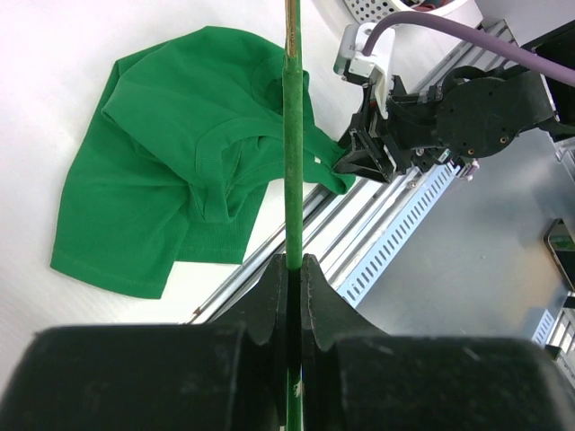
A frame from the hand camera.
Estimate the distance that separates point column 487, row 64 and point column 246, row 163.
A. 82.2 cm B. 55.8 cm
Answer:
B
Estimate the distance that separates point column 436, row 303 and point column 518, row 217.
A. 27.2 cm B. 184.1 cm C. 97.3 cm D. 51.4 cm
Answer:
A
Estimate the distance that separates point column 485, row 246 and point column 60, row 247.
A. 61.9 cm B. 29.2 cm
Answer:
A
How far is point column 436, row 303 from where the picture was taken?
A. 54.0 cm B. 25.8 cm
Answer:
A
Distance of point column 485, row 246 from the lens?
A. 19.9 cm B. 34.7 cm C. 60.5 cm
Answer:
C
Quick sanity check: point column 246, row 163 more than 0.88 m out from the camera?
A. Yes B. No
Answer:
B
